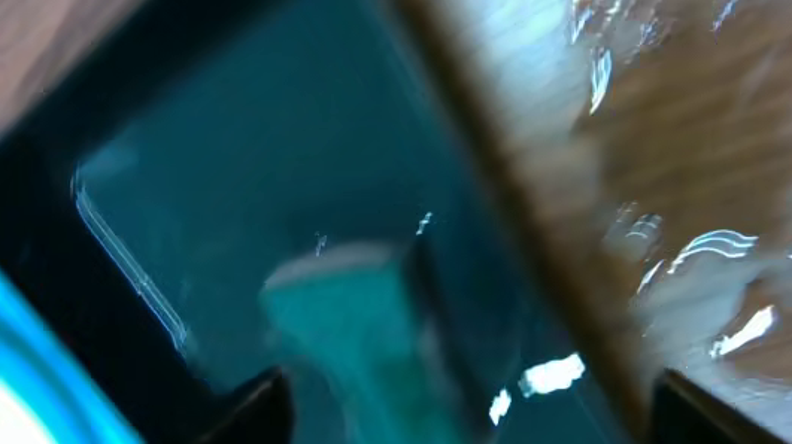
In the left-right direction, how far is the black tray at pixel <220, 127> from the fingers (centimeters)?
9.1 centimeters to the left, roughly.

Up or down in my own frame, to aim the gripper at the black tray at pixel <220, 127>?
The gripper should go up.

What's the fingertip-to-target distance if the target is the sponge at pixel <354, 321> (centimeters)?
Estimated at 7.7 centimeters.

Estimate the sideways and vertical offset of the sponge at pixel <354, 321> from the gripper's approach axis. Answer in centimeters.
It's 3.8 centimeters to the left and 2.8 centimeters down in the gripper's frame.

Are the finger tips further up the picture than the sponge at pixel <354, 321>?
No.

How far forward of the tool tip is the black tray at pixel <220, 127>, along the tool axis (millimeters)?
101 millimeters.

